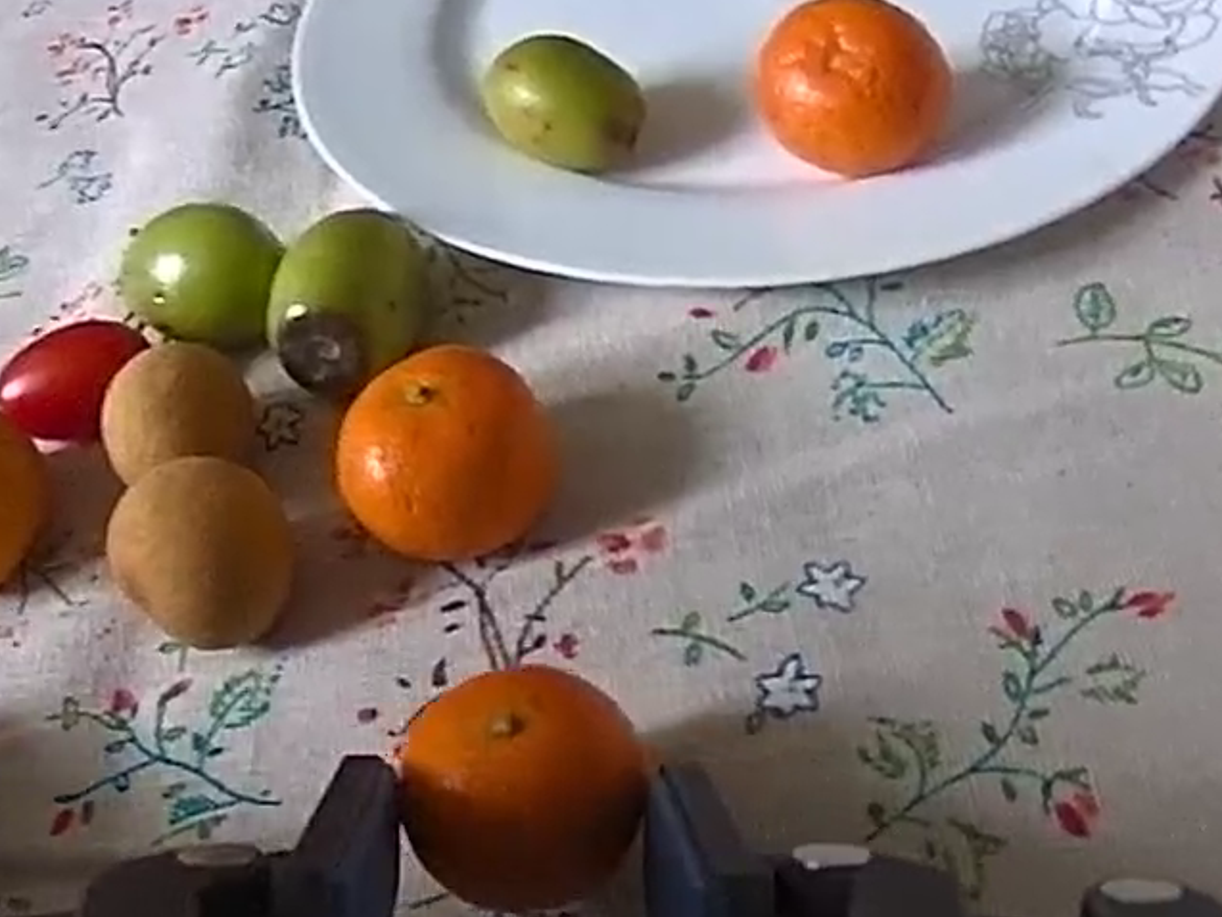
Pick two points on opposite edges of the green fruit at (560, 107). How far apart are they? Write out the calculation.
Physical span ≈ 2.3 cm
Edge pixels: (535, 158), (590, 49)
Span in the image = √((590 - 535)² + (158 - 49)²) = 122 px
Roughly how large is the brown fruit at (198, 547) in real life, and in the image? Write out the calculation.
Physical span ≈ 2.8 cm
Edge pixels: (198, 457), (198, 647)
Span in the image = 647 - 457 = 190 px
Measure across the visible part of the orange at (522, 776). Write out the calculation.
Physical span ≈ 2.4 cm
Edge pixels: (506, 672), (543, 908)
Span in the image = √((543 - 506)² + (908 - 672)²) = 239 px
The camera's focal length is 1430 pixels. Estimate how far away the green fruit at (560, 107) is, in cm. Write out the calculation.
Distance from the camera = focal length × physical span / span in the image = 1430 × 2.3 / 122 = 27.0 cm
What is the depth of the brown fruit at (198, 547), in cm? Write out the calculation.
Distance from the camera = focal length × physical span / span in the image = 1430 × 2.8 / 190 = 21.1 cm
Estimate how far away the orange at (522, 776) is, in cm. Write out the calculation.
Distance from the camera = focal length × physical span / span in the image = 1430 × 2.4 / 239 = 14.4 cm
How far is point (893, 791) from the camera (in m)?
0.17
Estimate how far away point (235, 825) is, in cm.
19.3
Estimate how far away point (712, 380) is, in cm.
23.0
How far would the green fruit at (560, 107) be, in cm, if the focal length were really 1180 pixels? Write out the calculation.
Distance from the camera = focal length × physical span / span in the image = 1180 × 2.3 / 122 = 22.2 cm
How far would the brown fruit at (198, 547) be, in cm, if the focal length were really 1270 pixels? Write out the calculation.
Distance from the camera = focal length × physical span / span in the image = 1270 × 2.8 / 190 = 18.7 cm
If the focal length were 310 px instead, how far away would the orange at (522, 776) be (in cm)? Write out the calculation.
Distance from the camera = focal length × physical span / span in the image = 310 × 2.4 / 239 = 3.1 cm
